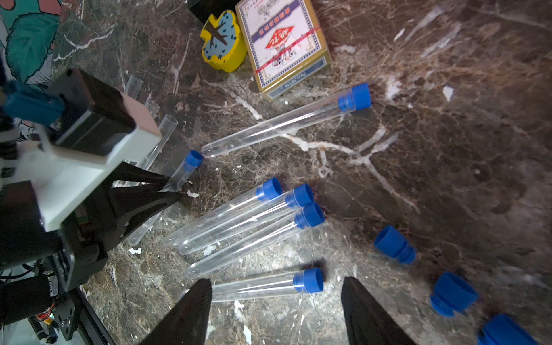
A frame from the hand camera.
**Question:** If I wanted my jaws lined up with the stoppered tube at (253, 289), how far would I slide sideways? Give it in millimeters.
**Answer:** Left 19 mm

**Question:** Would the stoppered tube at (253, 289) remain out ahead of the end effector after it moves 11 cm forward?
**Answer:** No

